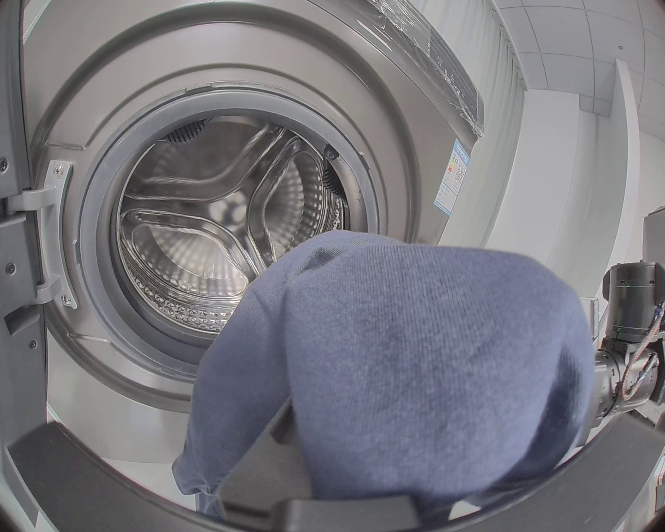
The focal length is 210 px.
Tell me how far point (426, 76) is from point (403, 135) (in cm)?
8.7

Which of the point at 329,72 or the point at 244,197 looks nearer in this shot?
the point at 329,72

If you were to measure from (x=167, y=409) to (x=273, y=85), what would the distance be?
0.382m

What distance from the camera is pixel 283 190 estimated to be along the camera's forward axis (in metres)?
0.474

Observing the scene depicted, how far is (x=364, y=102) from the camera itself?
0.174 m

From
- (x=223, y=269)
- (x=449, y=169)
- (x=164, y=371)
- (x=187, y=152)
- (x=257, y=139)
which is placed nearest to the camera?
(x=164, y=371)

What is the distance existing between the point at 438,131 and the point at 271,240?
0.415 meters

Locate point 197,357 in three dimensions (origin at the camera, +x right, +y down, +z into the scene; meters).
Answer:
(-0.172, 0.118, 0.224)

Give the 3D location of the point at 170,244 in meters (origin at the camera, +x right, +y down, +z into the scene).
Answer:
(-0.356, -0.044, 0.380)

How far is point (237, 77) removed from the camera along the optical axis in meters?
0.115

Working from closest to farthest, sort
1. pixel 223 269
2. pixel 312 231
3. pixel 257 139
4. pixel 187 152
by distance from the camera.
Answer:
pixel 187 152 → pixel 257 139 → pixel 223 269 → pixel 312 231

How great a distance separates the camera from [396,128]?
0.202 meters

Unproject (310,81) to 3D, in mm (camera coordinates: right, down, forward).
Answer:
(-20, -165, 144)

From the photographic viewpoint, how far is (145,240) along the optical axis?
1.143 feet

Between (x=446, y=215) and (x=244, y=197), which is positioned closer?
(x=446, y=215)

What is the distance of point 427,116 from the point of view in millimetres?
209

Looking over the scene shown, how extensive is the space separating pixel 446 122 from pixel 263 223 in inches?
16.20

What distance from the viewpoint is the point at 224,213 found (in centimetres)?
40.6

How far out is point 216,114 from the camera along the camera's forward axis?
12.8 centimetres

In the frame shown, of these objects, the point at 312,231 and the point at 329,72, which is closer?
the point at 329,72

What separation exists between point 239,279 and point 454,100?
0.550m

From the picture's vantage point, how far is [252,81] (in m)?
0.121

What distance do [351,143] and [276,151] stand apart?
0.972ft
